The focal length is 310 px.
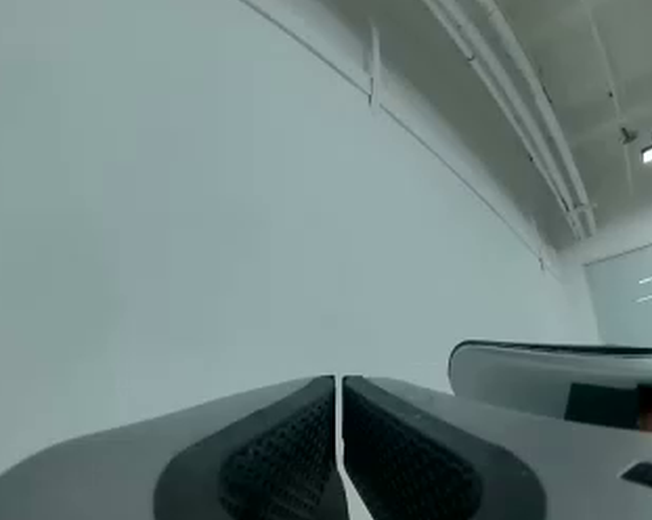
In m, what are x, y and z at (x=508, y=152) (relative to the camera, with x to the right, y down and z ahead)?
(1.475, -0.853, 2.245)

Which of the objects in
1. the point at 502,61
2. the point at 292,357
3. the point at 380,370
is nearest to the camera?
the point at 292,357

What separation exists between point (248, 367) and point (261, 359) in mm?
28

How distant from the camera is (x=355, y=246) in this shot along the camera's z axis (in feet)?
2.58

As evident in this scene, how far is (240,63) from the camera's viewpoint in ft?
2.14

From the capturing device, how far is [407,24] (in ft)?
5.03

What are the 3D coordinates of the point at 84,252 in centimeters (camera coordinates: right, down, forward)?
(-34.4, -0.4, 39.4)

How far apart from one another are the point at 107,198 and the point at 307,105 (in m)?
0.56

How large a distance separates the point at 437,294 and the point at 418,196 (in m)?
0.35

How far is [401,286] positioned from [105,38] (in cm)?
90.3

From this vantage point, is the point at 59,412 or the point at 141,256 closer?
the point at 59,412

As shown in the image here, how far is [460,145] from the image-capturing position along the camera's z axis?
1.50 metres

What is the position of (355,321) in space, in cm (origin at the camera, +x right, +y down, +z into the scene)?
(6.7, 14.3, 72.3)

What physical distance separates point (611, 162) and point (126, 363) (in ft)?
13.88

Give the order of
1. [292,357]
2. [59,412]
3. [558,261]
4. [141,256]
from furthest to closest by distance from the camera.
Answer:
1. [558,261]
2. [292,357]
3. [141,256]
4. [59,412]

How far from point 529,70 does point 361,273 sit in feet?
4.67

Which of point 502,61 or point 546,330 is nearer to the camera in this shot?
point 502,61

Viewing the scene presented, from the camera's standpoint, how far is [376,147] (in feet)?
3.17

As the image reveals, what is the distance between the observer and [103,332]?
0.39 m

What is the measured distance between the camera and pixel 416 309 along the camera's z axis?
0.90 metres

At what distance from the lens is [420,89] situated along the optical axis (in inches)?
53.07

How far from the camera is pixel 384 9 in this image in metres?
1.36

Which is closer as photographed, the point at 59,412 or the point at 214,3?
the point at 59,412
